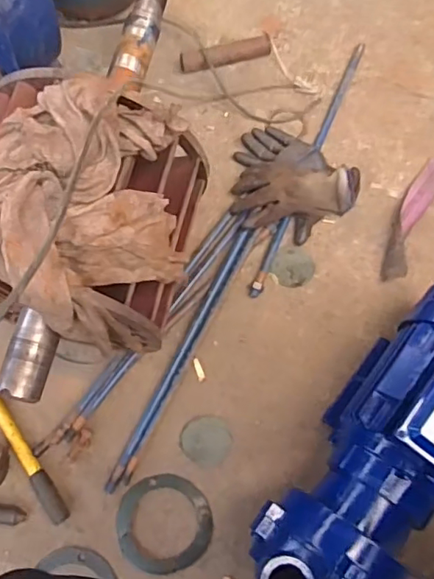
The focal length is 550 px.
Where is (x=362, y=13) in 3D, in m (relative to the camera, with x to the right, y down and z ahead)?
(0.289, -0.552, 1.144)

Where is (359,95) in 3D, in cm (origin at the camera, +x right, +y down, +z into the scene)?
(26.9, -36.9, 108.2)

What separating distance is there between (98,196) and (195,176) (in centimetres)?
17.8

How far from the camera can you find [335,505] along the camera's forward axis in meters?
0.732

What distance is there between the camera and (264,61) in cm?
109.0

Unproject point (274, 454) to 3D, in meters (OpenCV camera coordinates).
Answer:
(0.091, 0.265, 0.876)

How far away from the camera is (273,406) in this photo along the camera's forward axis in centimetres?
89.9

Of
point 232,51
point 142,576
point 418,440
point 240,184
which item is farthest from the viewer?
point 232,51

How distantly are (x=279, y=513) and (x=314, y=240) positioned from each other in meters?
0.478

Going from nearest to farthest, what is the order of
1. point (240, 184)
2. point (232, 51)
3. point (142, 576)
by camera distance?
point (142, 576) < point (240, 184) < point (232, 51)

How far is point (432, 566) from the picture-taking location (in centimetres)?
85.7

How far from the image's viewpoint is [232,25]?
44.71 inches

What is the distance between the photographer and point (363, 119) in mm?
1071

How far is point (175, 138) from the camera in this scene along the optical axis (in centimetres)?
72.1

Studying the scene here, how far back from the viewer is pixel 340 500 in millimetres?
732

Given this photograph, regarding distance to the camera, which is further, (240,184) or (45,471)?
(240,184)

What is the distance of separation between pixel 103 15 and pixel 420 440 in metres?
0.954

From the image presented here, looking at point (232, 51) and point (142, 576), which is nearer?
point (142, 576)

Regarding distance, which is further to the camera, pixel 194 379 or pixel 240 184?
pixel 240 184

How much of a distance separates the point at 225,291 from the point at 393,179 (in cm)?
38.1

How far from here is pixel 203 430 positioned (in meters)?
0.874

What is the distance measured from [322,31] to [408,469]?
0.857 meters

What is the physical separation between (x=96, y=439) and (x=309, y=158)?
23.91 inches
